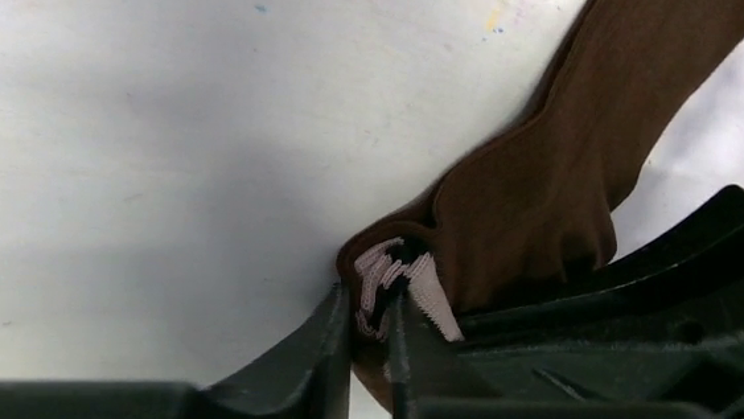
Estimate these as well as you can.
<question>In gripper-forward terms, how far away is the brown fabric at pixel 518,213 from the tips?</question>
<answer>Around 3.5 cm forward.</answer>
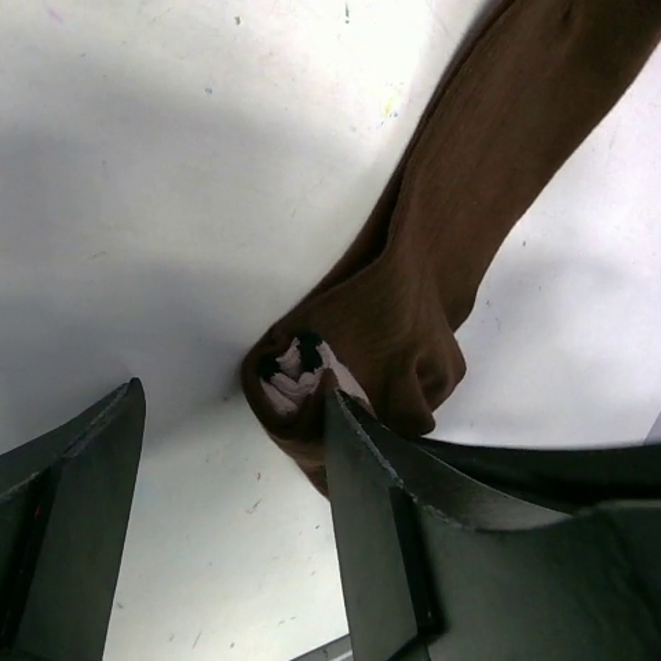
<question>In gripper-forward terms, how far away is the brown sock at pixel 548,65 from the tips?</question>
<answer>Around 11.9 cm forward.</answer>
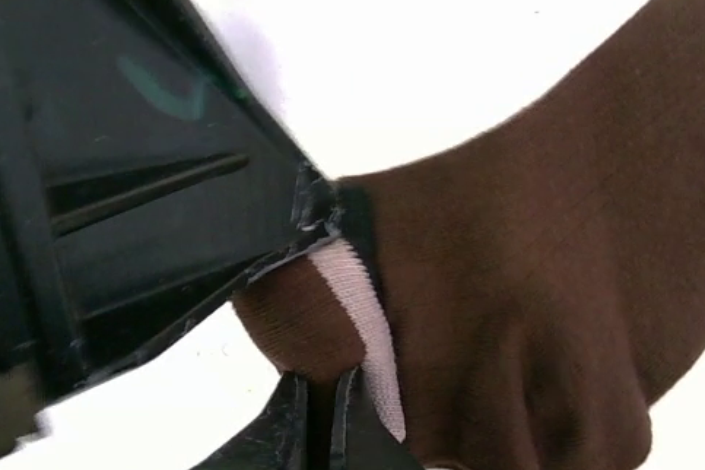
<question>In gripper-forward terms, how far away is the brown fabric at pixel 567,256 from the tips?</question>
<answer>Around 2.5 cm forward.</answer>
